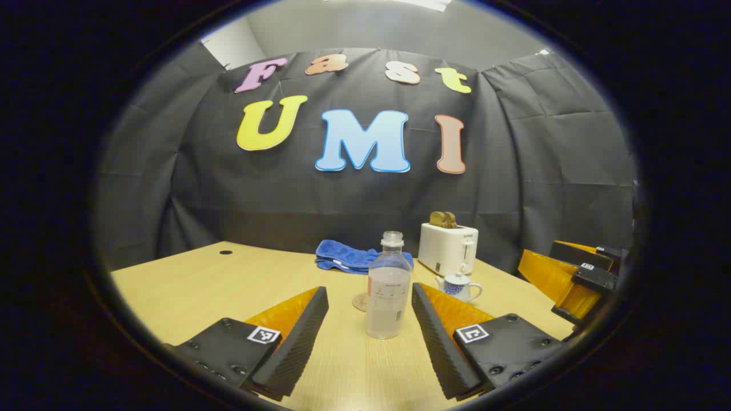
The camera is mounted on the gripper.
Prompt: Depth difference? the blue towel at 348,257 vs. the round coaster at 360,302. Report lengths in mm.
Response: 254 mm.

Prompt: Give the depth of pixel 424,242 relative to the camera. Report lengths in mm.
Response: 641 mm.

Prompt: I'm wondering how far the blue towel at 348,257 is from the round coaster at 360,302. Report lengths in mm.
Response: 262 mm.

